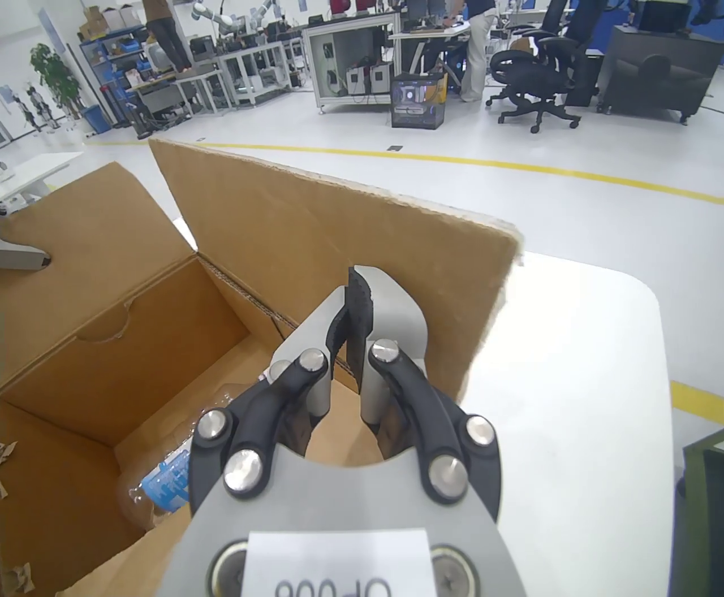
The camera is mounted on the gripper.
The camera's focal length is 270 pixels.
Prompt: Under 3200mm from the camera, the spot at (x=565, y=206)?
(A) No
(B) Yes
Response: (B) Yes

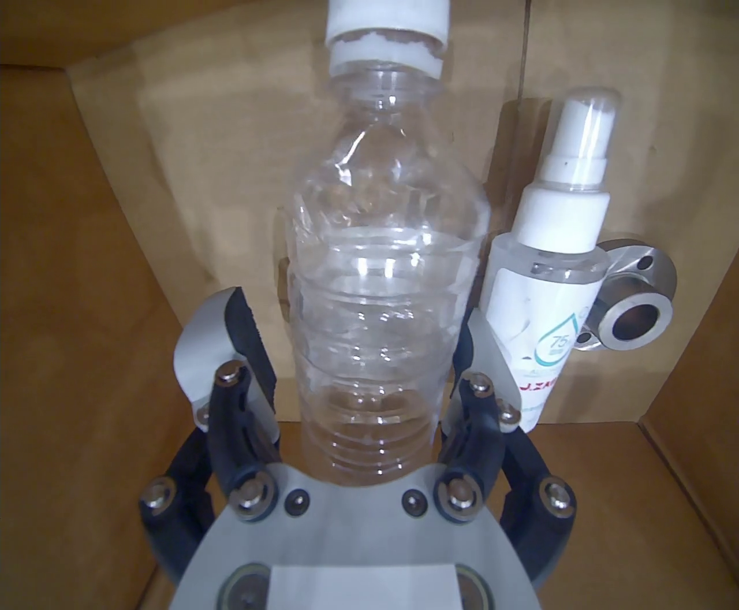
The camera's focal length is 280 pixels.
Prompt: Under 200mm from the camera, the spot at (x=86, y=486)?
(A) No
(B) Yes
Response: (B) Yes

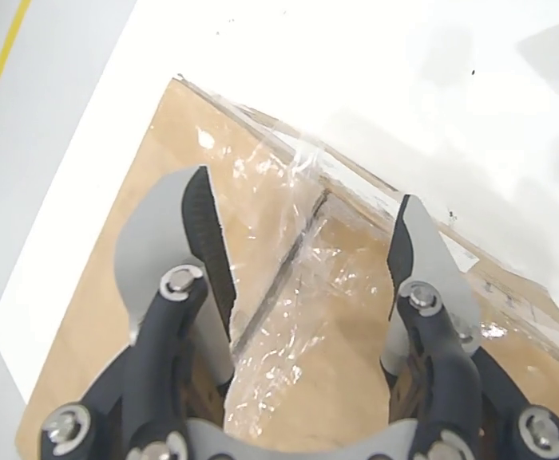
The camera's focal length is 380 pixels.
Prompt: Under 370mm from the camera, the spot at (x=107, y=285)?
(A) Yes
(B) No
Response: (A) Yes

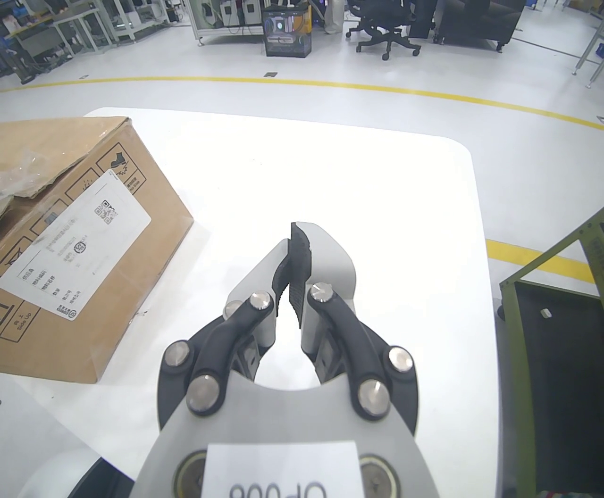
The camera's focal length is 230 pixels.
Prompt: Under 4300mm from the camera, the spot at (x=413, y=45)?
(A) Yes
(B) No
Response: (A) Yes

